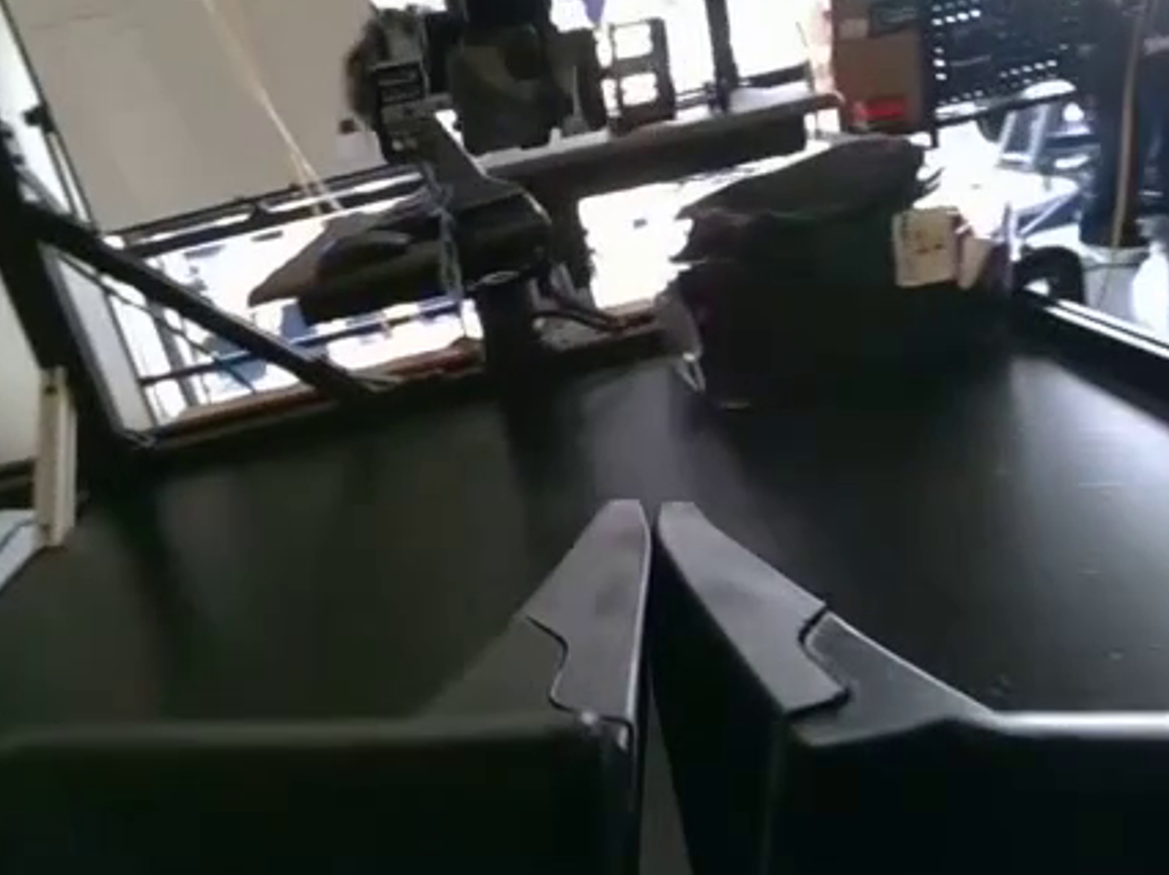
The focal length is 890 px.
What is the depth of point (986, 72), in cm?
220.3
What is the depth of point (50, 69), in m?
3.111
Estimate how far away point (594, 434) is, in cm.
62.1
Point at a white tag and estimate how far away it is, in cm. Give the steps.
Position in the image: (926, 245)
Opposite edges: (923, 209), (928, 283)
Size in the image = √((928 − 923)² + (283 − 209)²) = 74 px
Real size ≈ 4.8 cm
Depth = focal length × real size ÷ size in the image = 890 × 4.8 ÷ 74 = 57.7 cm
